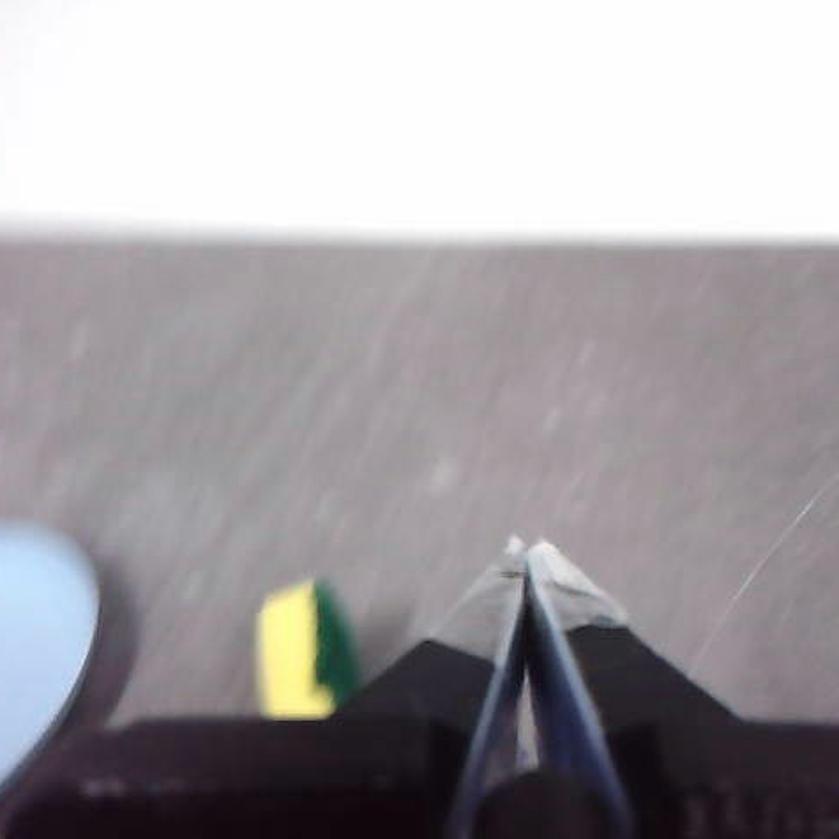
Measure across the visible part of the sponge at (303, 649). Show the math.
True span ≈ 4.1 cm
Edge pixels: (257, 651), (354, 647)
Span in the image = sqrt((354 - 257)^2 + (651 - 647)^2) = 97 px
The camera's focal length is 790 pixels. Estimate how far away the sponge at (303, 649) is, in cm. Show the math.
Distance = focal length * true span / span in the image = 790 * 4.1 / 97 = 33.4 cm
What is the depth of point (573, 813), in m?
0.078
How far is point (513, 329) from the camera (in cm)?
65.2
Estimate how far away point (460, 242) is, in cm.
78.5
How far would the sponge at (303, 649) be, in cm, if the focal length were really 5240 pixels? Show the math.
Distance = focal length * true span / span in the image = 5240 * 4.1 / 97 = 221.5 cm
